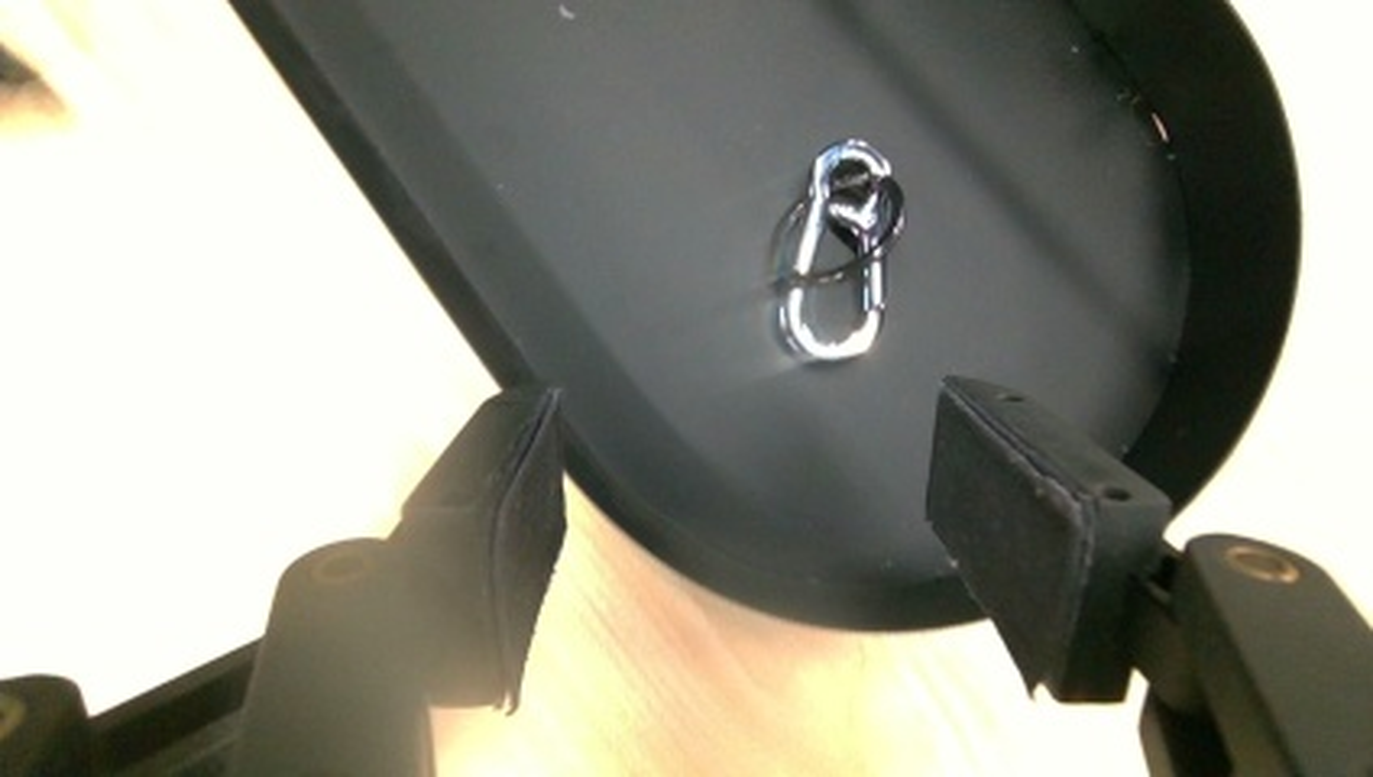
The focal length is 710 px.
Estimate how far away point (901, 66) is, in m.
0.163
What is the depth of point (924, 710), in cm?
15.8
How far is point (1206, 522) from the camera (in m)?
0.159
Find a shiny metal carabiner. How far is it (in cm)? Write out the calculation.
Location: (850, 202)
Edge pixels: (813, 356), (859, 141)
Apparent size = √((859 - 813)² + (356 - 141)²) = 220 px
Real size ≈ 5.1 cm
Distance from the camera = focal length × real size / apparent size = 710 × 5.1 / 220 = 16.5 cm
